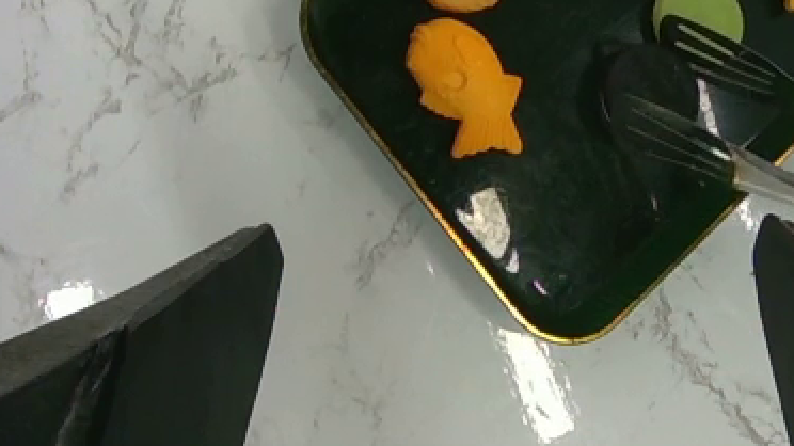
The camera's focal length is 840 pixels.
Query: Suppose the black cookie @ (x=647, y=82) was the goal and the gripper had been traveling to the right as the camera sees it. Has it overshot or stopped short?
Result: Stopped short
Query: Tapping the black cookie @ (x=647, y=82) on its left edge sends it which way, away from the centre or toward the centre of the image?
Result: Away from the centre
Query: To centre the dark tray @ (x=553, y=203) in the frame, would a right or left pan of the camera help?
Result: Right
